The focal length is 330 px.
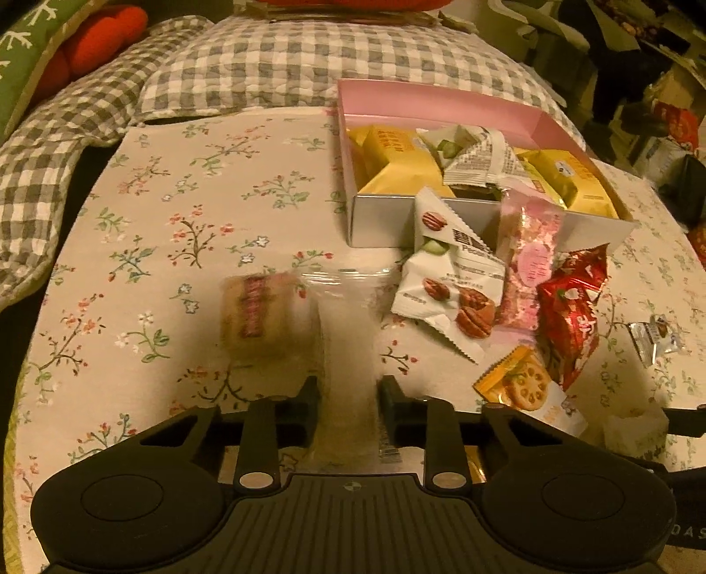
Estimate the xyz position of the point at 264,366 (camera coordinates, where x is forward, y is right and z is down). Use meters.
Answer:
(0.170, -0.047, 0.032)

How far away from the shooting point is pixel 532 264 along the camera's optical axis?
172 mm

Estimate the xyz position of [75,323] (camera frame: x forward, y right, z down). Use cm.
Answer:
(16.2, -18.7, 1.2)

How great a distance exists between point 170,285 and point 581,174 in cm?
33.2

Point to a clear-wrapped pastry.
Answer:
[265,314]

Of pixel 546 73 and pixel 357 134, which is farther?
pixel 546 73

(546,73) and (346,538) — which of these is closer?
(346,538)

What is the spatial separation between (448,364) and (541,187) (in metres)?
0.16

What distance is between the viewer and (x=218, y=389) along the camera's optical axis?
160 mm

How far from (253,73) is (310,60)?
6.2 cm

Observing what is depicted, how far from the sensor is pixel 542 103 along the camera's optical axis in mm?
320

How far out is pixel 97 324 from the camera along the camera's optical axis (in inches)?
6.51

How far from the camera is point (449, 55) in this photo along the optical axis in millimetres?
301

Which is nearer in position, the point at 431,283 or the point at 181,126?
the point at 431,283

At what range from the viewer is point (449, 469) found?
6.5cm

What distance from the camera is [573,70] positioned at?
1257mm

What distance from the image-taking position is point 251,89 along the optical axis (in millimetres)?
287

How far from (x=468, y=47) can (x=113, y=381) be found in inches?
20.66
